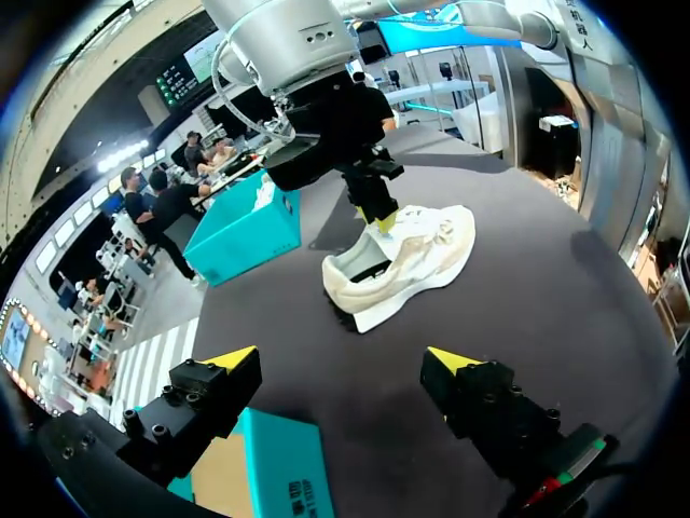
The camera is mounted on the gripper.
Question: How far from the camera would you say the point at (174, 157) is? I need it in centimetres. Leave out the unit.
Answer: 472.4

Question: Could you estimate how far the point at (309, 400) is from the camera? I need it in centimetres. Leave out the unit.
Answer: 29.2

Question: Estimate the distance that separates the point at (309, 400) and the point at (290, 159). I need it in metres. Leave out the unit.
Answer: 0.312

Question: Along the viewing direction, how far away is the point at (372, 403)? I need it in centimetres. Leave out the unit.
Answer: 26.2

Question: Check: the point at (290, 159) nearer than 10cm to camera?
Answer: No

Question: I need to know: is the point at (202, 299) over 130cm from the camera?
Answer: Yes

